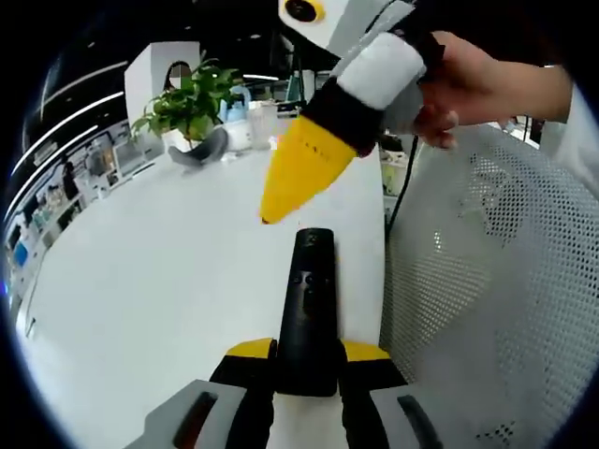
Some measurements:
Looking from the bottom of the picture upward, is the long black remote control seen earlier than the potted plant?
yes
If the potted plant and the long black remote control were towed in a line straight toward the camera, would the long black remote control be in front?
yes
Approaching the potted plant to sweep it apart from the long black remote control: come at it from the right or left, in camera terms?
right
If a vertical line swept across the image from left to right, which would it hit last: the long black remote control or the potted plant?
the long black remote control
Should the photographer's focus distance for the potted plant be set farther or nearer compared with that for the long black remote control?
farther
